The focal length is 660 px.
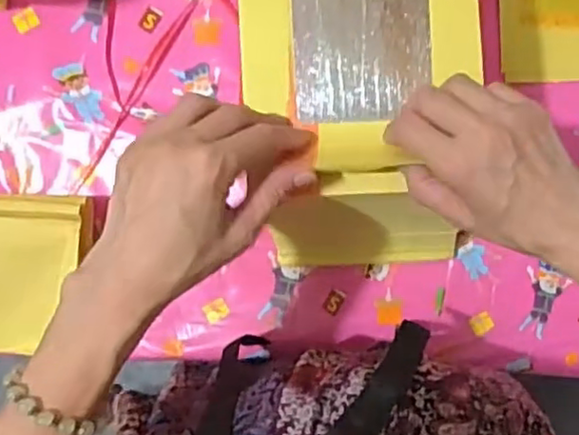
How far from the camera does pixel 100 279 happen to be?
367 mm

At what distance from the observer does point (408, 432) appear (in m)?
0.410

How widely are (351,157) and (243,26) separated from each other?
0.115 metres

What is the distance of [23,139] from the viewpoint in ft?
2.099

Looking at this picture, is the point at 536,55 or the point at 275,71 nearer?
the point at 275,71

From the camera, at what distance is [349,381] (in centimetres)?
46.4

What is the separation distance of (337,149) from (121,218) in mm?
136

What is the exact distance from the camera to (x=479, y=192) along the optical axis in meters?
0.352

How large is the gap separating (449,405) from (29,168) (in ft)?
1.399

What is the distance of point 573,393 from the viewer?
837 millimetres

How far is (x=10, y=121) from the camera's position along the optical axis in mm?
638

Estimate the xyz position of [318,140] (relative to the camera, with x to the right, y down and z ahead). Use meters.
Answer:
(0.022, -0.050, 0.428)

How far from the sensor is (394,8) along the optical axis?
1.422ft

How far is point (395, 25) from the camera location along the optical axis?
43.3 cm

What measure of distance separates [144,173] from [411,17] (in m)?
0.203

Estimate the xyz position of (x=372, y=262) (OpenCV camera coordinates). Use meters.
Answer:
(0.078, 0.041, 0.594)

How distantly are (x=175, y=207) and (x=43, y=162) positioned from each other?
0.323m

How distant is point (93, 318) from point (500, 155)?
0.758ft

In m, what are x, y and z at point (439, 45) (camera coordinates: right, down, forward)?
(0.103, -0.116, 0.428)

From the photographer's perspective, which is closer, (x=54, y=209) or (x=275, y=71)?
(x=275, y=71)
